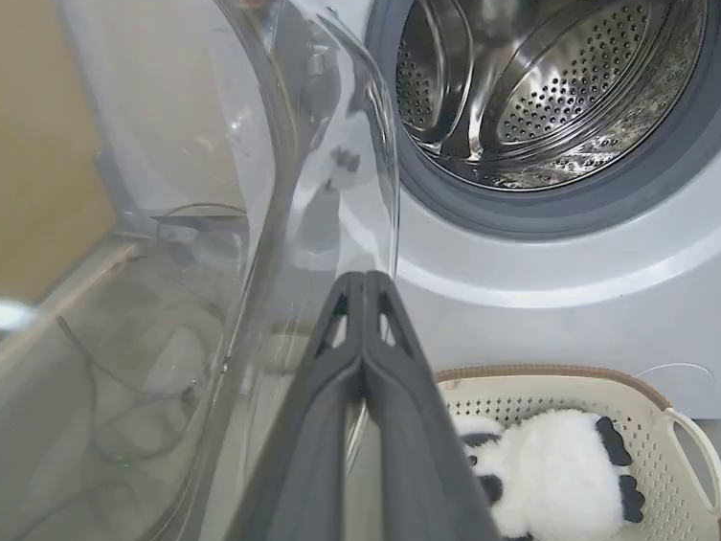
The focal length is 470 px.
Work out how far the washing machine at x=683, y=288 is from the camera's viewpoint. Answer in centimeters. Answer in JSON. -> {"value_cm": 48.3}
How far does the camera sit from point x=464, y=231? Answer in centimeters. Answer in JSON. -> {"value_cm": 49.4}
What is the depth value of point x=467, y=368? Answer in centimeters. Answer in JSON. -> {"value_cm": 57.0}
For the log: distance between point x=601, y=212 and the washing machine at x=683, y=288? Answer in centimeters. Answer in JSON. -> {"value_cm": 12.8}
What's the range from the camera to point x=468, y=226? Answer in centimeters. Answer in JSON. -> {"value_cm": 49.1}
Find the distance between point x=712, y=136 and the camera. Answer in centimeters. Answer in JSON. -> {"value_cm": 39.8}
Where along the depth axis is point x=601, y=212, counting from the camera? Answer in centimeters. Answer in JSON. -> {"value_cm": 46.1}
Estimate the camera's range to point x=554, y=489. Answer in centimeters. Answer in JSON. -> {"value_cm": 47.7}
